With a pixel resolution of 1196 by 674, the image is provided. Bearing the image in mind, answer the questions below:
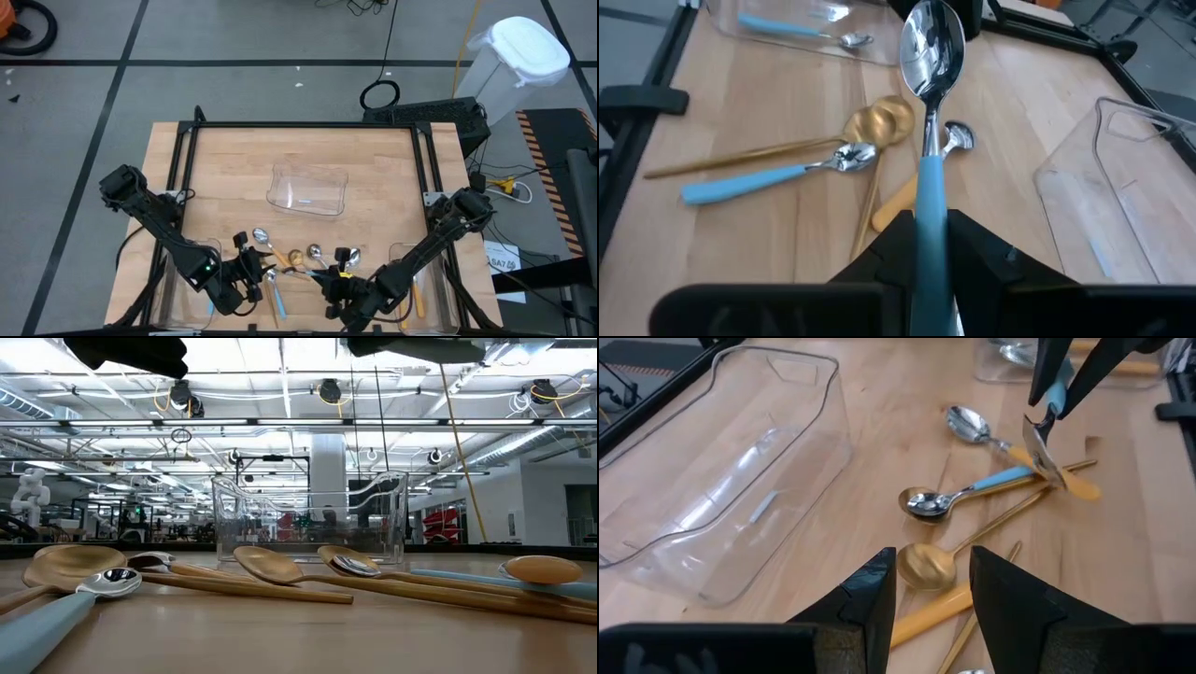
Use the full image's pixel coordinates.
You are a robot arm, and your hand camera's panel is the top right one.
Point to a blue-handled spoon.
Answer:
(930, 113)

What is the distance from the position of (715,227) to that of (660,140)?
0.09 meters

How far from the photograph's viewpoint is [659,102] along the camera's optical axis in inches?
9.88

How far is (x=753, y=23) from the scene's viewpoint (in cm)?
34.3

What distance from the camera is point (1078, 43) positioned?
606 mm

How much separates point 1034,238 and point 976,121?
15.5 centimetres

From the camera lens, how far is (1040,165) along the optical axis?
36.8 centimetres

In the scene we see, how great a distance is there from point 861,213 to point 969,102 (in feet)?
0.75

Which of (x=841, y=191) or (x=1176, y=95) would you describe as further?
(x=1176, y=95)

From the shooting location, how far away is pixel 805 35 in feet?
1.21

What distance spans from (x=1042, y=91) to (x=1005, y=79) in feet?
0.23

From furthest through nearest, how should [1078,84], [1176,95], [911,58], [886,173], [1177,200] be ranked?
[1176,95], [1078,84], [1177,200], [886,173], [911,58]

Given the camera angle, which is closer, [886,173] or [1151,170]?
[886,173]

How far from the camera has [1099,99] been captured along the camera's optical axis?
11.21 inches

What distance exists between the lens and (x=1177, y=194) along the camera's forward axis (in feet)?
1.38

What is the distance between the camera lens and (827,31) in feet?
1.27

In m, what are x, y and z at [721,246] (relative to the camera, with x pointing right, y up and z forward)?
(-0.124, -0.054, 0.209)

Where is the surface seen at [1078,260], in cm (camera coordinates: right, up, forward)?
(18.0, -9.2, 30.1)
